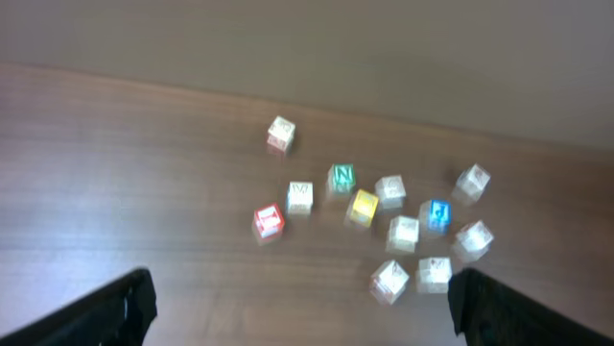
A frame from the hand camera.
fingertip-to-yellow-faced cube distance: 328 millimeters
